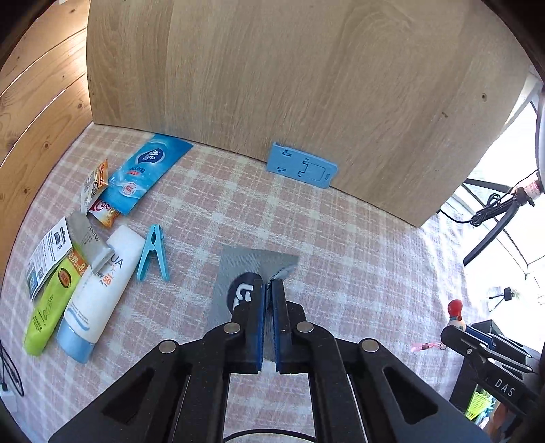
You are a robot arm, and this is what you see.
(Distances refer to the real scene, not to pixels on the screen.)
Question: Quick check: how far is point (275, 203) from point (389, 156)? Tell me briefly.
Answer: They're about 5.2 inches apart.

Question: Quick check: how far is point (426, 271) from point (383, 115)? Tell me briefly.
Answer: They're about 6.2 inches apart.

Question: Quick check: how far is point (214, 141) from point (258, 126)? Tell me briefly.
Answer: They're about 2.0 inches apart.

